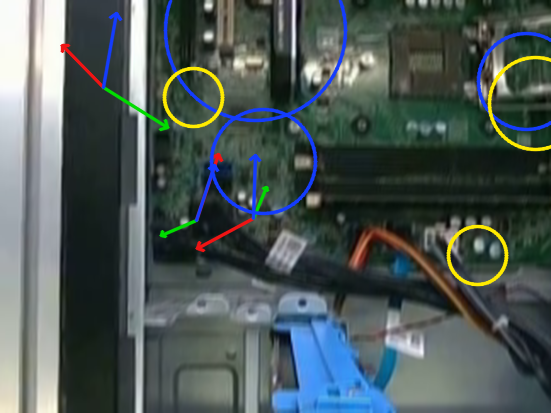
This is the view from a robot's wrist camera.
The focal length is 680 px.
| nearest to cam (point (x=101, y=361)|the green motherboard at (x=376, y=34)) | point (x=101, y=361) |
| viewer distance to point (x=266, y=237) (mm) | 382 |
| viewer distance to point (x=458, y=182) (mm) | 381 |
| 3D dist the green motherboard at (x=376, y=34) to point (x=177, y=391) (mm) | 238 |
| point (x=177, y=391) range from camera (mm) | 390 |
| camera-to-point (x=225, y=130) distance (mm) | 388 |
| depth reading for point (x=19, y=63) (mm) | 409 |
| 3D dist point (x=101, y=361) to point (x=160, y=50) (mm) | 220 |
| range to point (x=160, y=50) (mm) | 391 |
